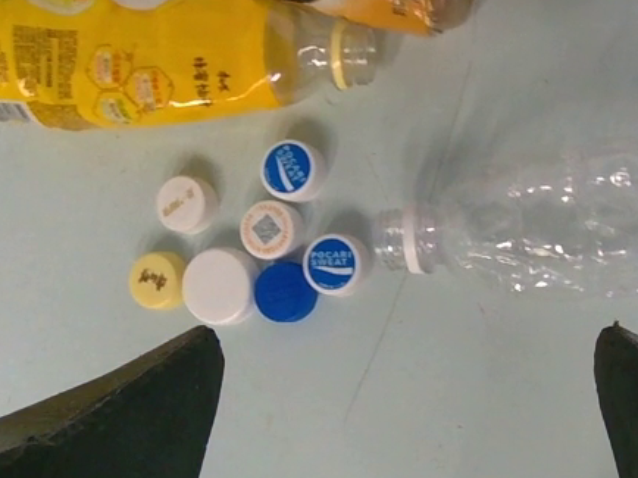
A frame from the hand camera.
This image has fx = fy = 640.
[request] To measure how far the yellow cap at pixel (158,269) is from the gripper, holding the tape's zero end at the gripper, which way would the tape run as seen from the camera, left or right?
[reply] Left
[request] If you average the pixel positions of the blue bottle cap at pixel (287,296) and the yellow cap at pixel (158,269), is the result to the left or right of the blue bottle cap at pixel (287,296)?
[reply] Left
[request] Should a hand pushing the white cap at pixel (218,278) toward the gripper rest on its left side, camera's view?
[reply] Yes
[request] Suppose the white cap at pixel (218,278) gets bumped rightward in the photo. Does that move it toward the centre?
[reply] Yes
